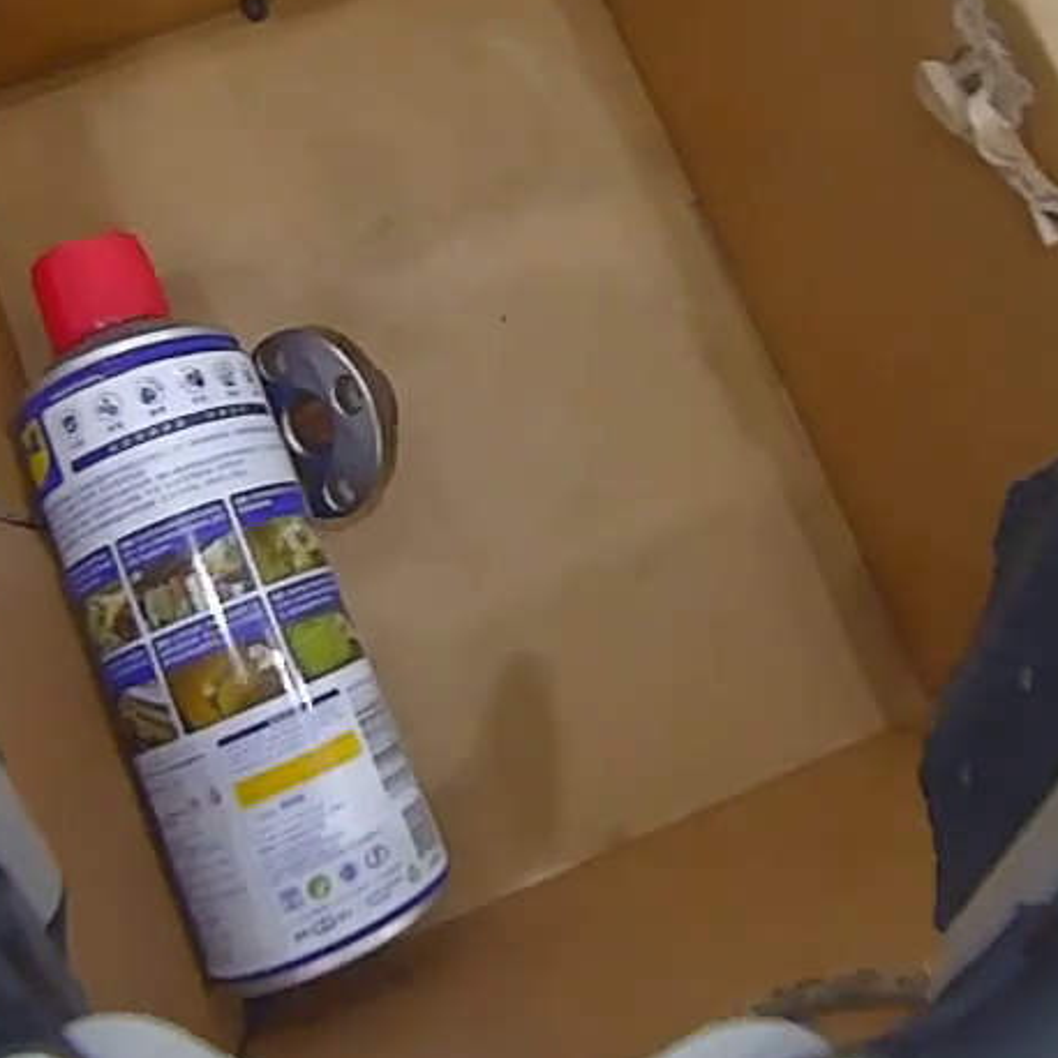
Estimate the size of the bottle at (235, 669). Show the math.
Physical size: about 19.3 cm
Opposite edges: (75, 241), (345, 964)
Size in the image = sqrt((345 - 75)^2 + (964 - 241)^2) = 772 px
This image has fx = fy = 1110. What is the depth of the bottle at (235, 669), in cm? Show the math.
Distance = focal length * physical size / size in the image = 1110 * 19.3 / 772 = 27.8 cm
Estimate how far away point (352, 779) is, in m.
0.265
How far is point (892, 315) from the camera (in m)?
0.282
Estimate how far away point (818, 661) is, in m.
0.339
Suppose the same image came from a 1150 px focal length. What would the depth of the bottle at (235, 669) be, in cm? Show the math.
Distance = focal length * physical size / size in the image = 1150 * 19.3 / 772 = 28.8 cm
